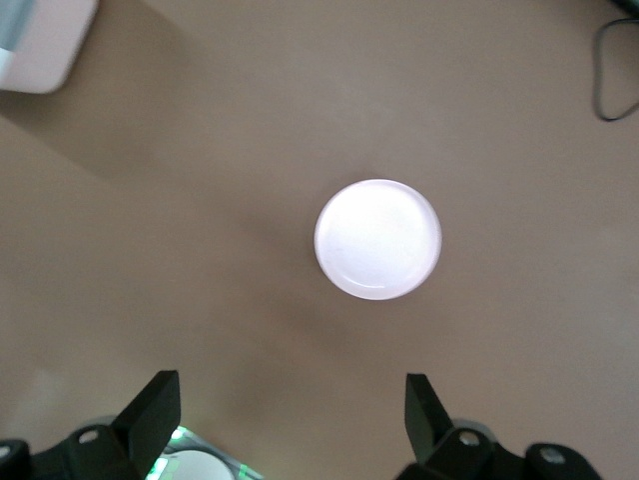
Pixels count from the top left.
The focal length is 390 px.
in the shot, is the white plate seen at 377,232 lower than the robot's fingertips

no

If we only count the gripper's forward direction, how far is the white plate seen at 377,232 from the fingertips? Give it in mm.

approx. 438 mm

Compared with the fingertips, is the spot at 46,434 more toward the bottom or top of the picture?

bottom

